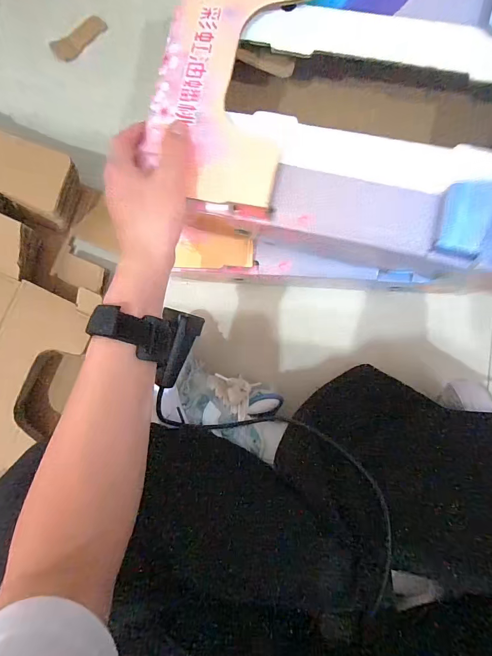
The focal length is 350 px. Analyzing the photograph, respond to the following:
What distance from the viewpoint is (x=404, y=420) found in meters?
0.41

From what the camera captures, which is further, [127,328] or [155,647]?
[155,647]

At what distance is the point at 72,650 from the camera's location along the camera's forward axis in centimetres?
18.1

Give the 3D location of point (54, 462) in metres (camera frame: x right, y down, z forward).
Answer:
(-0.135, 0.094, 0.244)

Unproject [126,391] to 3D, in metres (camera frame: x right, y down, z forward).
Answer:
(-0.093, 0.049, 0.270)

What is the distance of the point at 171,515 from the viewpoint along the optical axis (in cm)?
35.8

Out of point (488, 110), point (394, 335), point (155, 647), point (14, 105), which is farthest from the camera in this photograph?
point (14, 105)

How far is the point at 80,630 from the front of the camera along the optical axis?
19.2 centimetres

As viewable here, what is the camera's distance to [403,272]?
389 mm

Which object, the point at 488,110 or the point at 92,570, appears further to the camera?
the point at 488,110

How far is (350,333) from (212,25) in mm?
373

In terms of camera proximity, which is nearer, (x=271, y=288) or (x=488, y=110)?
(x=488, y=110)

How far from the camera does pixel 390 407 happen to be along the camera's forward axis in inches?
16.30

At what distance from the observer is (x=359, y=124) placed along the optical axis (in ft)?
1.39

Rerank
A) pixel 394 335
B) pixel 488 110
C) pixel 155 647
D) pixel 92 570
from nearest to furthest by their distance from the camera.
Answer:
1. pixel 92 570
2. pixel 155 647
3. pixel 488 110
4. pixel 394 335

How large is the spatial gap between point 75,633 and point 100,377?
0.15 meters

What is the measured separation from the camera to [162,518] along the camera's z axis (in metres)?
0.35

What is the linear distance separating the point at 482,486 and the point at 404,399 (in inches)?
4.34

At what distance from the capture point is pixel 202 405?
41.6cm

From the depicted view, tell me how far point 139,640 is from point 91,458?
183mm

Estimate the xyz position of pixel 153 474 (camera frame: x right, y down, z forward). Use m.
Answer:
(-0.096, 0.152, 0.361)

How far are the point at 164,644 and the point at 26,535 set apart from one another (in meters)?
0.18

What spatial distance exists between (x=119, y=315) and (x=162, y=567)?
251mm
